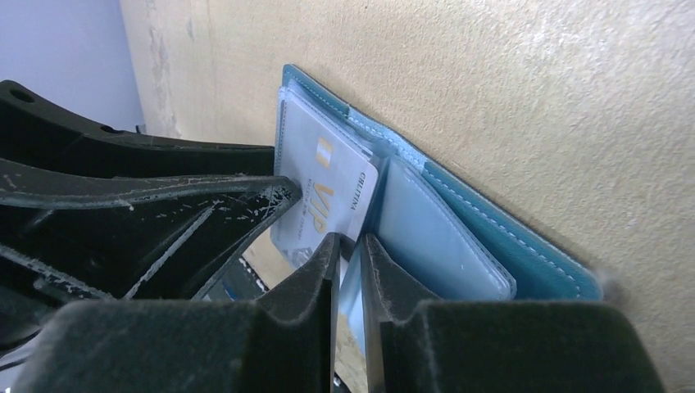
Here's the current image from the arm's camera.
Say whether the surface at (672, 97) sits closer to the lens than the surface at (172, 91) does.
Yes
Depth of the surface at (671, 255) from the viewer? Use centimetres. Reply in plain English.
7.2 cm from the camera.
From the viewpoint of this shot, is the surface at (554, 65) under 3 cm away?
No
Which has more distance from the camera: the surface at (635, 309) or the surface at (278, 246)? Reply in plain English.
The surface at (278, 246) is farther.
